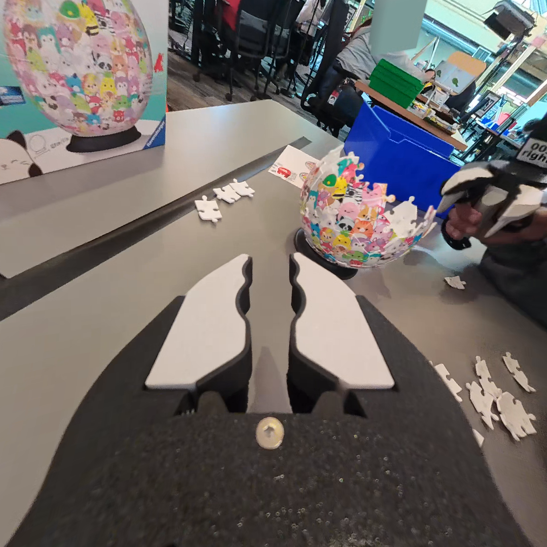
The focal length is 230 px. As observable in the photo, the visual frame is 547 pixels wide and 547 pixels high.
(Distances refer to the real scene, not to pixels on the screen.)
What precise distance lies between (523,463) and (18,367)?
38.8 cm

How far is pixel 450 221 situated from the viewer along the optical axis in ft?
1.221

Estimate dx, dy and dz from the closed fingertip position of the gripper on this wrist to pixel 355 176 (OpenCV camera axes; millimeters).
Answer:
(67, -69, 43)

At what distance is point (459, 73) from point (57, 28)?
9.101 feet

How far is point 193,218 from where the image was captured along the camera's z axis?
0.244 metres

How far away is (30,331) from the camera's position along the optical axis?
0.450 feet

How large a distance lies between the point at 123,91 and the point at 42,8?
0.241 ft

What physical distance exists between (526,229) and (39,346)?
1.731ft

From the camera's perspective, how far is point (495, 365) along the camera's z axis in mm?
272

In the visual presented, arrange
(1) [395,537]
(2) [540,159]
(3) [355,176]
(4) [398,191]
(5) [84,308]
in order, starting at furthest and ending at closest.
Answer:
(4) [398,191] → (2) [540,159] → (3) [355,176] → (5) [84,308] → (1) [395,537]

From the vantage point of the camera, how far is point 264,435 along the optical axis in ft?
0.168

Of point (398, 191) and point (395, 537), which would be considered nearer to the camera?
point (395, 537)

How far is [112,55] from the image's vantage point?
0.661 feet

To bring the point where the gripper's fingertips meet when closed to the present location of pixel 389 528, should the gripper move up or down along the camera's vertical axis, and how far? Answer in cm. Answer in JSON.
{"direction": "down", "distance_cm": 5.1}

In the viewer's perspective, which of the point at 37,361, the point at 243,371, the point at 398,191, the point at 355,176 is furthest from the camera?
the point at 398,191

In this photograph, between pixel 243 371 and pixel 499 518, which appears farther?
pixel 243 371

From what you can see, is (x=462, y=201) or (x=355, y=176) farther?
(x=462, y=201)

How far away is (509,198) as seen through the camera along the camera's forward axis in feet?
0.895

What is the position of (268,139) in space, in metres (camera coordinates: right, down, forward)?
(-0.010, -0.263, 0.449)

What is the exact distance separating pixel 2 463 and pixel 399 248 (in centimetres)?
27.9

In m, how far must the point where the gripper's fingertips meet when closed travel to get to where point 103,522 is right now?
0.120

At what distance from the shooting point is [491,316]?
1.115 feet

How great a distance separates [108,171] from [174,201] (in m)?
0.073

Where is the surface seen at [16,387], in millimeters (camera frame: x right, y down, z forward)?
(-135, 60, 121)

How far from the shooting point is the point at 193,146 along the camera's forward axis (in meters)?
0.333

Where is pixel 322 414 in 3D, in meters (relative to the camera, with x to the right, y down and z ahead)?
(0.012, 0.034, 0.055)

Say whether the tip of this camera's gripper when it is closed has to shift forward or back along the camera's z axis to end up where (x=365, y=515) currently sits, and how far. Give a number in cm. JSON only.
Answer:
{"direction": "back", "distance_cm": 10.4}
